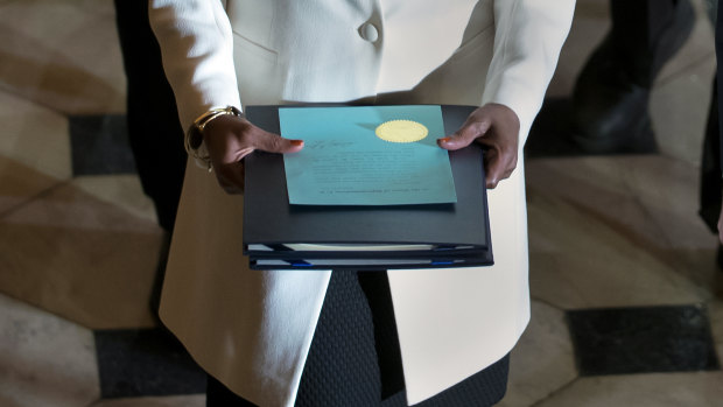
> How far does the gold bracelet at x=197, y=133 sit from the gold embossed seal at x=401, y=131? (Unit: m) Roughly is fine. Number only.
0.3
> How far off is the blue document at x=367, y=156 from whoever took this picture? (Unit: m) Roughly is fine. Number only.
1.8
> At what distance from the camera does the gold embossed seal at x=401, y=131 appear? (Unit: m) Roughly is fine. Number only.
1.8
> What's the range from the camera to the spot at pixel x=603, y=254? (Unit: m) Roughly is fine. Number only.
3.2
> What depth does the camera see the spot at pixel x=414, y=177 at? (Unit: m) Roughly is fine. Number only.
1.8
